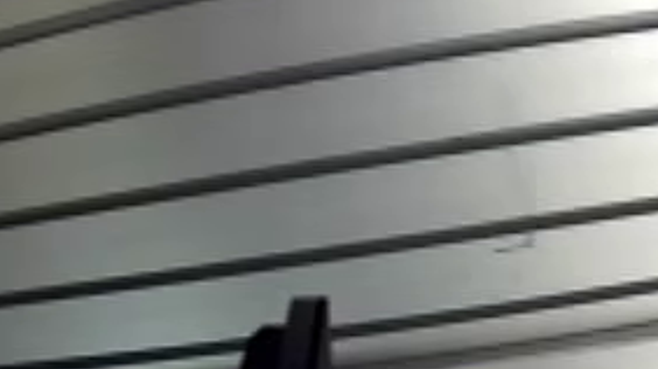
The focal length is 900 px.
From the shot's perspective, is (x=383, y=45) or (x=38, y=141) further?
(x=38, y=141)

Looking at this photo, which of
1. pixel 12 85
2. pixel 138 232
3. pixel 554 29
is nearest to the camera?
pixel 554 29

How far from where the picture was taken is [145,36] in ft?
1.418

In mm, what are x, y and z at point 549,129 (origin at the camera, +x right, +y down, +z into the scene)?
(110, -28, 440)

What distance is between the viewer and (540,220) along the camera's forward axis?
460 millimetres

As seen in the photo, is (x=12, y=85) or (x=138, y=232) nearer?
(x=12, y=85)

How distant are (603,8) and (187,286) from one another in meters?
0.264

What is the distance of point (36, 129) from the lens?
462 millimetres

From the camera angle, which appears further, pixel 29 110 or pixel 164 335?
pixel 164 335

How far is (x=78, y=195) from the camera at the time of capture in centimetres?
47.2

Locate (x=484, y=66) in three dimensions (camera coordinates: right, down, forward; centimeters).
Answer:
(7.4, -5.7, 42.5)

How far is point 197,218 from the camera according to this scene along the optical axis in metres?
0.473

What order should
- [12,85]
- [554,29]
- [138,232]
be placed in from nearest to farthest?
[554,29] → [12,85] → [138,232]

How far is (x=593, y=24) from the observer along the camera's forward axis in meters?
0.416

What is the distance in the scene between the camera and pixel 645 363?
0.483m

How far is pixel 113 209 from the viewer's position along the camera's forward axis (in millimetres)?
475

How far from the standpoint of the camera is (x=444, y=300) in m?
0.482

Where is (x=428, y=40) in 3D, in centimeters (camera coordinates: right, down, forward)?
(4.7, -6.8, 42.1)

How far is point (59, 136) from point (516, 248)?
249 millimetres

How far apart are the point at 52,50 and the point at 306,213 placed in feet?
0.514

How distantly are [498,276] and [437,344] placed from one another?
0.055 meters

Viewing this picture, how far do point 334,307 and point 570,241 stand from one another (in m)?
0.132

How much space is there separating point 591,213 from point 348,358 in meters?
0.160
